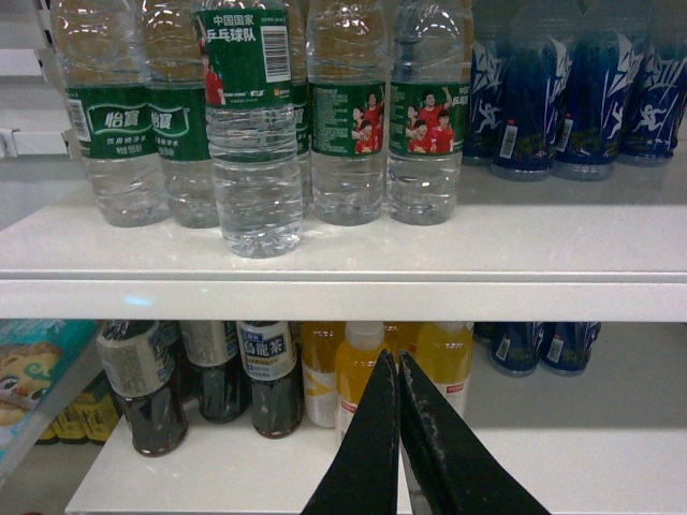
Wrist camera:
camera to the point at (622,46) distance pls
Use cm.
Somewhere near 42.2 cm.

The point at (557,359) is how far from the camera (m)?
Maybe 0.624 m.

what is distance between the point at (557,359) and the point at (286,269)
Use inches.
Somewhere around 19.2 in.

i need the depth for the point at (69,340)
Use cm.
The point at (69,340) sits about 56.9 cm away.

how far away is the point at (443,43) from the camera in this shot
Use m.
I'd estimate 0.313 m.

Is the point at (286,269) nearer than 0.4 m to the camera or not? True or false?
true

